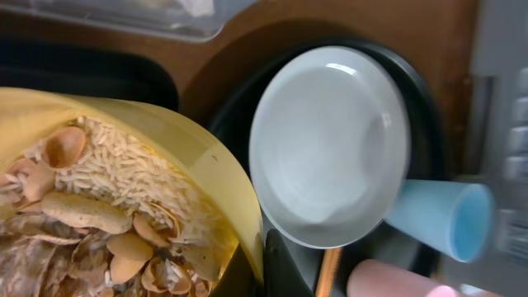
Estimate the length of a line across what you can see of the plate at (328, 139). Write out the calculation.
Real span ≈ 18.6 cm
Edge pixels: (329, 46), (329, 247)
Span in pixels = 247 - 46 = 201 px
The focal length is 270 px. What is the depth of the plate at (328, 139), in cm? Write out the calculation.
Distance from the camera = focal length × real span / span in pixels = 270 × 18.6 / 201 = 25.0 cm
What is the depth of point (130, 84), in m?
0.185
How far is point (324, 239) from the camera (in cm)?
25.8
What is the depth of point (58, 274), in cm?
10.7
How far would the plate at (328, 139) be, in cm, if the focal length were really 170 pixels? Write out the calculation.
Distance from the camera = focal length × real span / span in pixels = 170 × 18.6 / 201 = 15.7 cm
